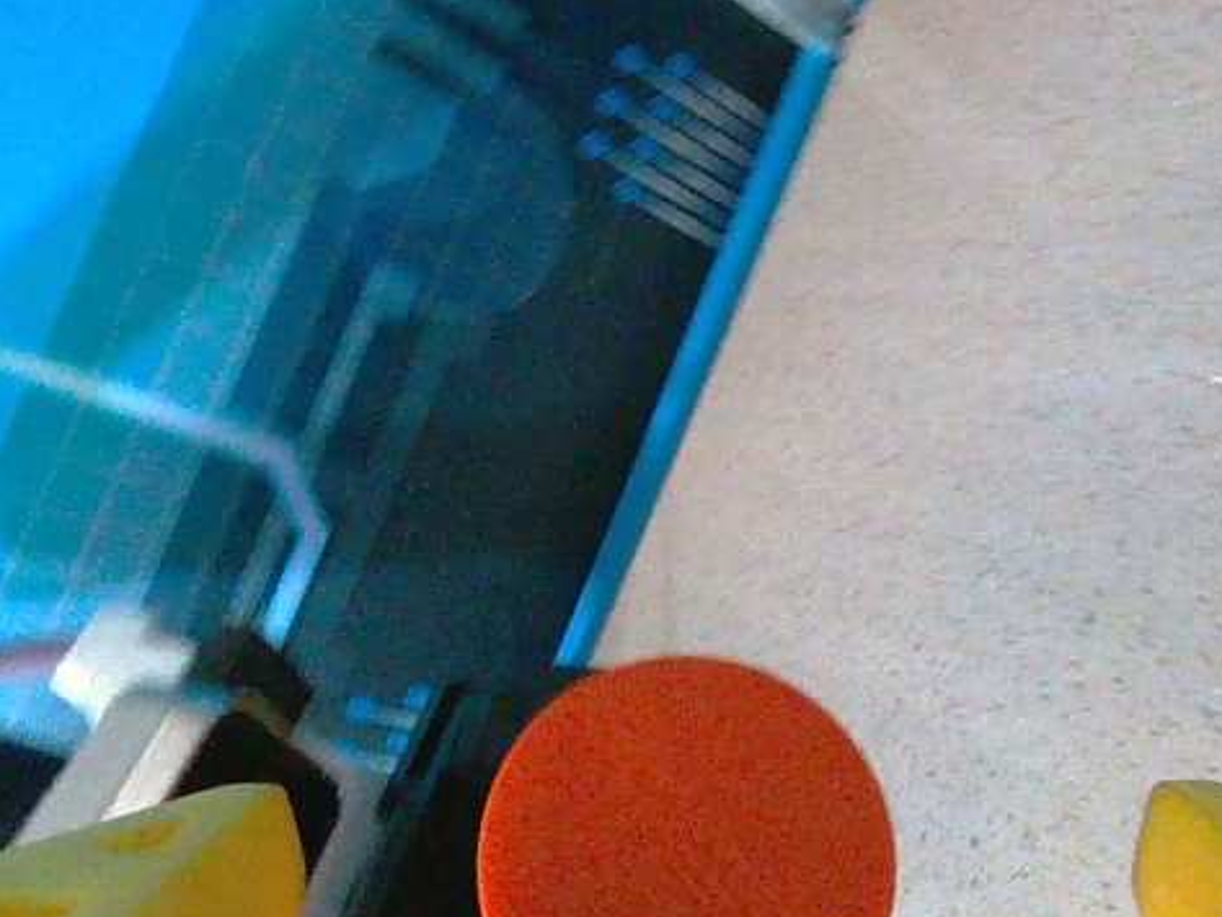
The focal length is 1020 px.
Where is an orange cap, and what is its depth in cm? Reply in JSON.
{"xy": [688, 864], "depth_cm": 11.9}
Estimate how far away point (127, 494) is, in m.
0.667
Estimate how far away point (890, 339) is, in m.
0.600
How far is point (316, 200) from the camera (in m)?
0.700
